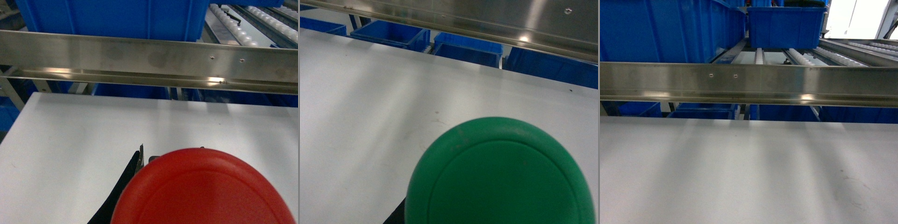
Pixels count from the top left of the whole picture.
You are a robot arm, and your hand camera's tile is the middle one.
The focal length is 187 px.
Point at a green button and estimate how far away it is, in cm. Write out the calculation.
Position in the image: (500, 177)
Opposite edges: (414, 170), (580, 170)
Apparent size = 580 - 414 = 166 px
Actual size ~ 6.3 cm
Distance = focal length * actual size / apparent size = 187 * 6.3 / 166 = 7.1 cm
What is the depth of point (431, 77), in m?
0.394
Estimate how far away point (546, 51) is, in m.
0.342
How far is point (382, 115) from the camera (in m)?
0.319
